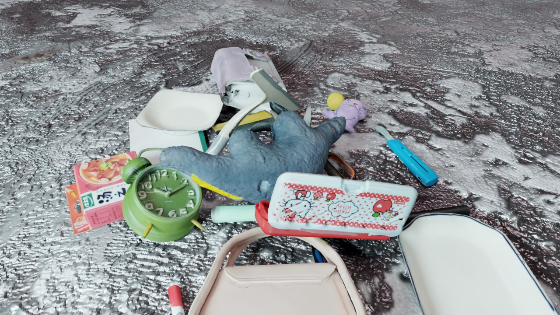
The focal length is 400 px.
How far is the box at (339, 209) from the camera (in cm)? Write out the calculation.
Edge pixels: (266, 202), (412, 208)
Actual size parallel to the image plane ≈ 20.3 cm
Size in the image = √((412 - 266)² + (208 - 202)²) = 146 px
Distance = focal length · actual size / size in the image = 400 · 20.3 / 146 = 55.6 cm
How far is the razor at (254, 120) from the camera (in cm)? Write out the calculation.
Edge pixels: (216, 133), (283, 107)
Actual size parallel to the image plane ≈ 15.1 cm
Size in the image = √((283 - 216)² + (133 - 107)²) = 72 px
Distance = focal length · actual size / size in the image = 400 · 15.1 / 72 = 83.9 cm
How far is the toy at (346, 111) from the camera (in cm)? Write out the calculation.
Edge pixels: (322, 110), (354, 132)
Actual size parallel to the image plane ≈ 8.5 cm
Size in the image = √((354 - 322)² + (132 - 110)²) = 39 px
Distance = focal length · actual size / size in the image = 400 · 8.5 / 39 = 87.2 cm
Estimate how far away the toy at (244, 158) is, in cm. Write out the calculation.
Edge pixels: (175, 169), (343, 117)
Actual size parallel to the image plane ≈ 28.0 cm
Size in the image = √((343 - 175)² + (169 - 117)²) = 176 px
Distance = focal length · actual size / size in the image = 400 · 28.0 / 176 = 63.6 cm
